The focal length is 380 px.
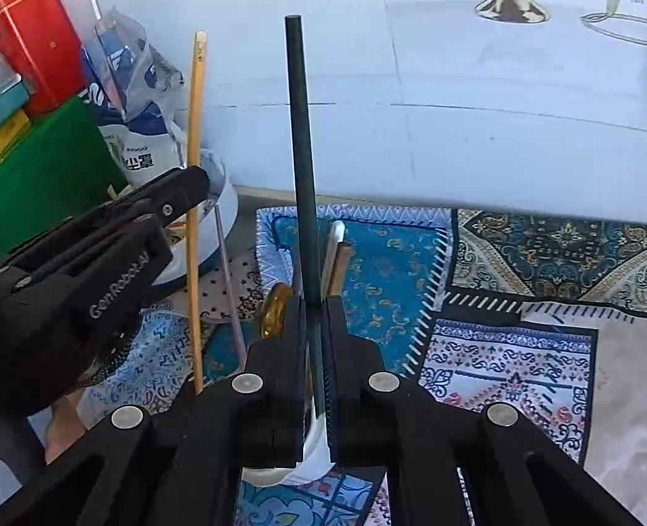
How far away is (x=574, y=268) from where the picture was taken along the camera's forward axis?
13.61 inches

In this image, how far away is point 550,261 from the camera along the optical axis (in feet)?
1.173

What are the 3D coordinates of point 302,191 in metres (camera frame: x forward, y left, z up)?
(0.122, 0.007, 0.023)

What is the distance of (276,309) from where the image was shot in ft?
0.849

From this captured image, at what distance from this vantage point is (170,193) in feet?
0.528

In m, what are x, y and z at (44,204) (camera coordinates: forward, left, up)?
(0.394, 0.361, 0.064)

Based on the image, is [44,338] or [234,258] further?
[234,258]

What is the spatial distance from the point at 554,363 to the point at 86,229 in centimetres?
37.8

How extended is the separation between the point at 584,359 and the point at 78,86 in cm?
68.7

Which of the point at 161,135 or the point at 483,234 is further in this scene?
the point at 483,234

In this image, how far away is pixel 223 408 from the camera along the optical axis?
0.238ft

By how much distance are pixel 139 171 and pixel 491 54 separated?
0.339 m

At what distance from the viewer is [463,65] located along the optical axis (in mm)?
256

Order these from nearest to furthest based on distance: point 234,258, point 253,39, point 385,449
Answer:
point 385,449
point 253,39
point 234,258

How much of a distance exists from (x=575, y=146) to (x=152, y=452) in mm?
346

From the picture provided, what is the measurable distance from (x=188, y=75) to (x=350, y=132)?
19.9cm

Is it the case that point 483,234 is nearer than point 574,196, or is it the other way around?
point 574,196

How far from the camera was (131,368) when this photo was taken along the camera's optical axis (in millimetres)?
417

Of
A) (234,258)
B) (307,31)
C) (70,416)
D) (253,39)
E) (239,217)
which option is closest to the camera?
(70,416)

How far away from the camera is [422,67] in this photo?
0.273m

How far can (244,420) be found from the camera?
0.245 feet

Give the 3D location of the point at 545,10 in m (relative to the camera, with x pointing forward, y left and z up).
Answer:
(0.189, -0.160, 0.169)

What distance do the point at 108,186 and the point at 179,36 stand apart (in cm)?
25.0
